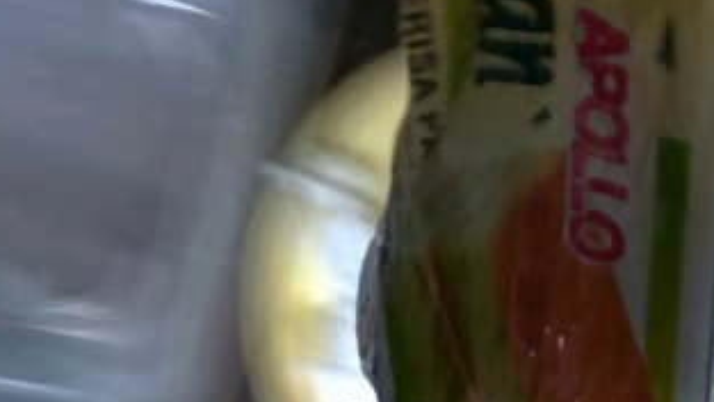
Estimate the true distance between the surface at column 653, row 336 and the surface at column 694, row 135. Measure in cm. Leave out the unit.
2.3
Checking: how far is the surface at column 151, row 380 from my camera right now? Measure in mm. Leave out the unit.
235
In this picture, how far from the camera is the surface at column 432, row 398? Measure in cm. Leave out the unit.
8.3
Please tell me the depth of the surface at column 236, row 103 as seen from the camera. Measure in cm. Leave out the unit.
24.3
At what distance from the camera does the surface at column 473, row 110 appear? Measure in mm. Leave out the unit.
80
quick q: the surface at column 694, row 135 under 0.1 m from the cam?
Yep
